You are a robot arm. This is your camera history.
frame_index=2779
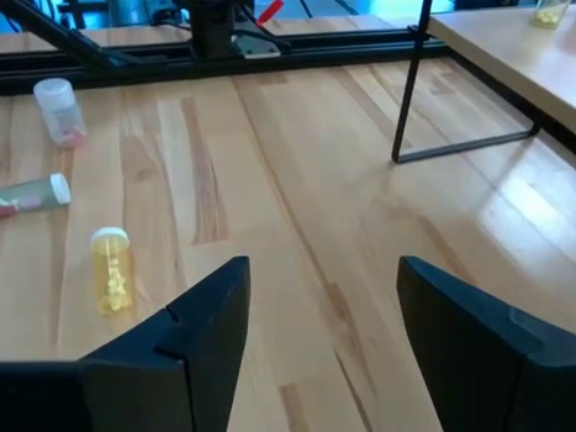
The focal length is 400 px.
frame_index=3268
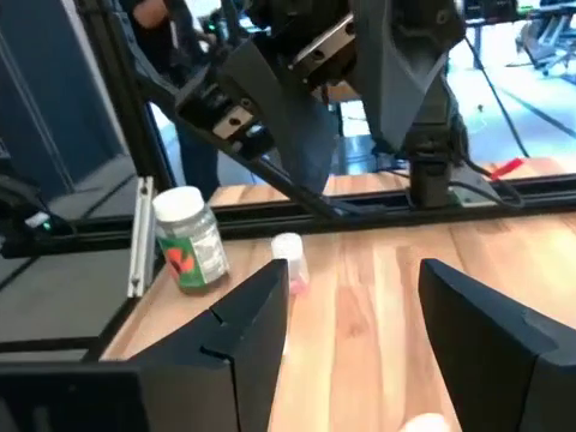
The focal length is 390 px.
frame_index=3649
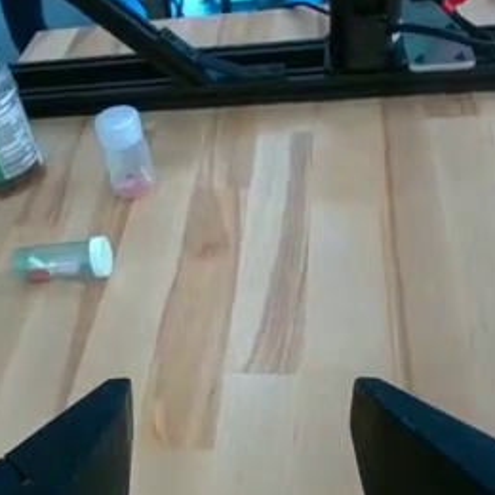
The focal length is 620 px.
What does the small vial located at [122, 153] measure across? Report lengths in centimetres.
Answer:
3.4 centimetres
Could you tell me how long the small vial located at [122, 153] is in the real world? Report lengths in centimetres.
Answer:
6.4 centimetres
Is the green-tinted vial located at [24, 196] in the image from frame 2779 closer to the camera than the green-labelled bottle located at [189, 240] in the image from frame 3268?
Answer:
Yes
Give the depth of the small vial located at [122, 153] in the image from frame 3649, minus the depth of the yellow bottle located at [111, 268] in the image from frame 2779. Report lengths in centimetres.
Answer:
14.4 centimetres
